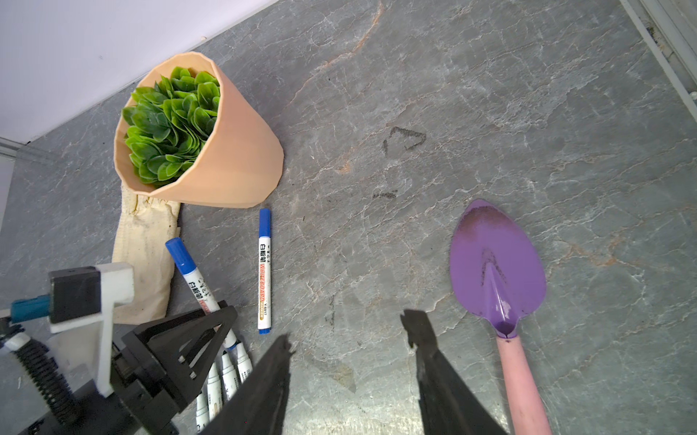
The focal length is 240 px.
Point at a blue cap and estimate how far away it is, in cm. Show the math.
Position in the image: (185, 263)
Opposite edges: (171, 239), (190, 272)
Apparent span = √((190 − 171)² + (272 − 239)²) = 38 px
Real span ≈ 3.5 cm
Depth = focal length × real span / apparent span = 240 × 3.5 / 38 = 22.1 cm
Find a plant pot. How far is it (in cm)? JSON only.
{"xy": [233, 175], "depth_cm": 24.1}
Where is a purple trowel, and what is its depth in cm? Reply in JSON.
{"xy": [497, 272], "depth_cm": 20.2}
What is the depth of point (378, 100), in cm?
30.0
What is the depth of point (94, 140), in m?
0.483
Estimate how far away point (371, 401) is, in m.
0.236
